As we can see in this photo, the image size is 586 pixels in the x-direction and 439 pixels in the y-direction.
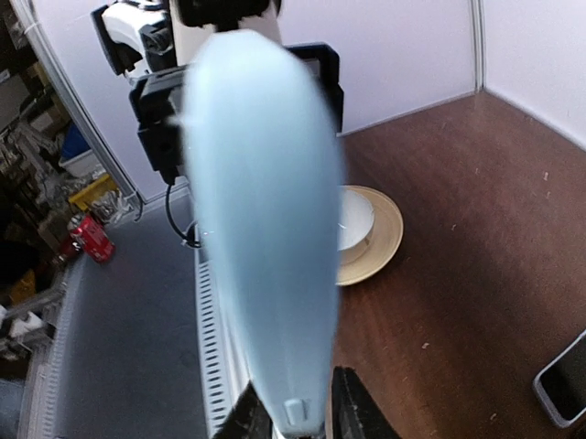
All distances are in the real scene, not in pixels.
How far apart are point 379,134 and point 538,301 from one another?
19.11 inches

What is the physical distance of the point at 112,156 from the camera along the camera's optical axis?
643 millimetres

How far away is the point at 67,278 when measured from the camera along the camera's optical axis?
24.47 inches

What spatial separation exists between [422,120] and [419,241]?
14.69 inches

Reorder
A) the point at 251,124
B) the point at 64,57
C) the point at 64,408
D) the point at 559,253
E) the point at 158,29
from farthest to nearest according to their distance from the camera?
the point at 64,57 > the point at 64,408 > the point at 559,253 > the point at 158,29 > the point at 251,124

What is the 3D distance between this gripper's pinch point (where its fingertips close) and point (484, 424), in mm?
295

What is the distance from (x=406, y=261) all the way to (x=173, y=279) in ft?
1.289

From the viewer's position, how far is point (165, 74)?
12.2 cm

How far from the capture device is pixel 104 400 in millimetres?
366

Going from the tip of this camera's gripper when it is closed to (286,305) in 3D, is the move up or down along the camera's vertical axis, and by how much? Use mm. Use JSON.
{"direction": "up", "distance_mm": 42}

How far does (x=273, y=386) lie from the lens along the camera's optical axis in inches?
2.17

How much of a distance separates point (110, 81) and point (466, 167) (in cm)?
75.2

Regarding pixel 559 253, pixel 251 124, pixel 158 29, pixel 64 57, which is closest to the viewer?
pixel 251 124

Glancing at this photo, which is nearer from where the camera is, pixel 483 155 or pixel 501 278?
pixel 501 278

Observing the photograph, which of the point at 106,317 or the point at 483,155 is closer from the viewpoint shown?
the point at 106,317

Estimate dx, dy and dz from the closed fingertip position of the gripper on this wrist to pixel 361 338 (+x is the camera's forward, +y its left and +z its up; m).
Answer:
(0.267, -0.077, -0.096)

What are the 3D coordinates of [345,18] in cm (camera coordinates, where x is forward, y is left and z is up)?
(58.9, -10.7, 44.2)

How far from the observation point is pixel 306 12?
22.09 inches

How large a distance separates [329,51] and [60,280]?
825mm

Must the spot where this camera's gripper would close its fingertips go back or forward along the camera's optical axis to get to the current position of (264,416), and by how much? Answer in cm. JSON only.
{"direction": "back", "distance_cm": 2.7}

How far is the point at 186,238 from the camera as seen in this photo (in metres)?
0.580

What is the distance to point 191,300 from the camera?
0.475 m

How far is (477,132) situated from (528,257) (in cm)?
34.3

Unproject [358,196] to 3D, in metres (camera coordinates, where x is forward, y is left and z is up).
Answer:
(0.440, -0.088, 0.031)

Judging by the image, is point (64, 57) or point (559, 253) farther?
point (64, 57)

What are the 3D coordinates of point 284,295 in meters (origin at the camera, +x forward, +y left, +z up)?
(0.044, 0.002, -0.011)

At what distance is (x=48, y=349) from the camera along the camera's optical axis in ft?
1.530
